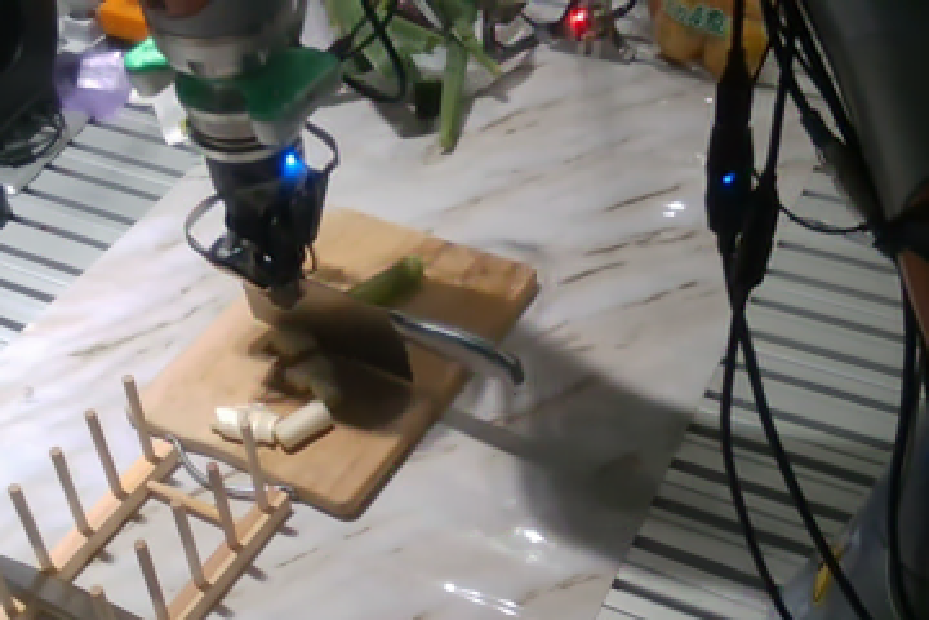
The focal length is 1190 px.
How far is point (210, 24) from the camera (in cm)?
75.8
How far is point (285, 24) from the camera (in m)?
0.790
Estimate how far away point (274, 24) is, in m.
0.781
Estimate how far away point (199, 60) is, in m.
0.787
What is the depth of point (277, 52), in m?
0.806
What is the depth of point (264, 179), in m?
0.881
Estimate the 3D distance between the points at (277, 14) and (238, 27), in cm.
3.0
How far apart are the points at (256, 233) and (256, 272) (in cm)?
3.4
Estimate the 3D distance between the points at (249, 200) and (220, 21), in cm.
16.1
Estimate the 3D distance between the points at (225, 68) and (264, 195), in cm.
11.6
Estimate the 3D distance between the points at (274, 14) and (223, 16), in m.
0.038
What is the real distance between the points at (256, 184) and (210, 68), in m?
0.109
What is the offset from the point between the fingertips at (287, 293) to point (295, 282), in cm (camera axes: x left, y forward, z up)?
-0.7, -0.5, 0.8
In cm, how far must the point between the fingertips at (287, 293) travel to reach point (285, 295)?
2.1
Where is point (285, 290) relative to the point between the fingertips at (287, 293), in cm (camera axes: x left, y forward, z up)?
-0.1, -2.6, -0.2
